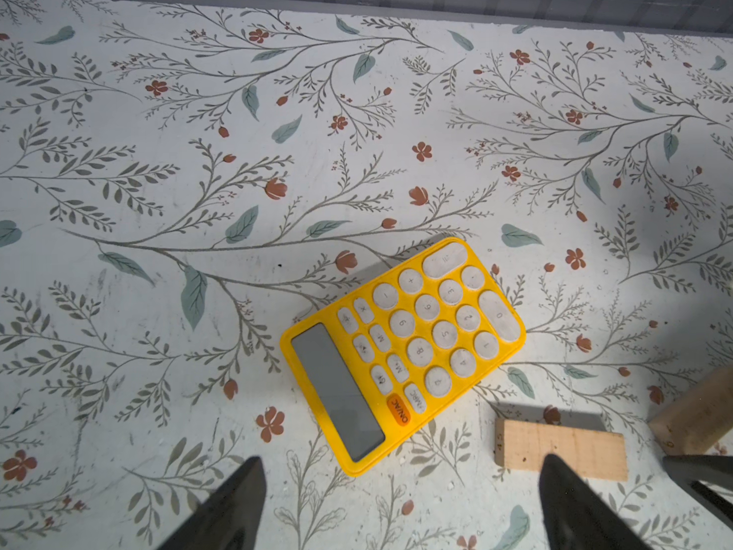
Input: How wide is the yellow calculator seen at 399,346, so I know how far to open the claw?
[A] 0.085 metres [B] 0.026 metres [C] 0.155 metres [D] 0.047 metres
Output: A
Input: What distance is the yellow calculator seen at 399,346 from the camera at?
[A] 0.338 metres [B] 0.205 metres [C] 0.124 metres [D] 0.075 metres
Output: B
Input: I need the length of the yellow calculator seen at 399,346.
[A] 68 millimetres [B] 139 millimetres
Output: B
